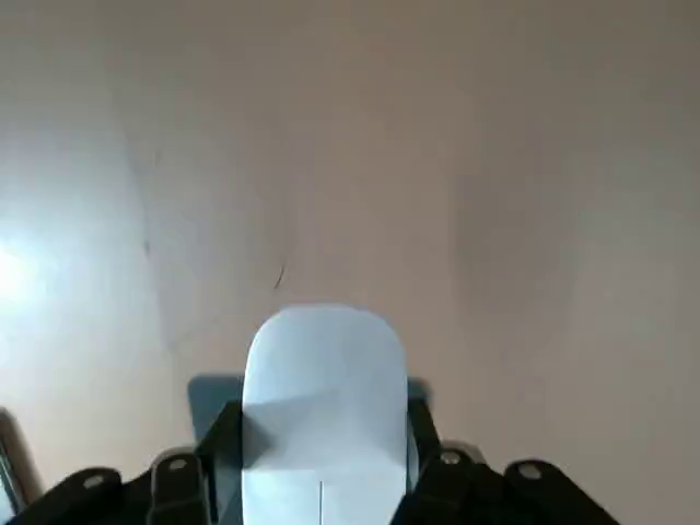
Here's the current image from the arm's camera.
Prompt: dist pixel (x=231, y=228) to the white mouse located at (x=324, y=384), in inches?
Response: 5.5

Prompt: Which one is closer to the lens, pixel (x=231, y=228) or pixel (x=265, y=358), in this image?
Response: pixel (x=265, y=358)

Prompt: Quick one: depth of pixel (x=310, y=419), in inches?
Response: 5.6

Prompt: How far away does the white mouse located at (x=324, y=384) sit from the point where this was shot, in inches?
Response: 5.6

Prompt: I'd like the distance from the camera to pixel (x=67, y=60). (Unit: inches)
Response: 9.1

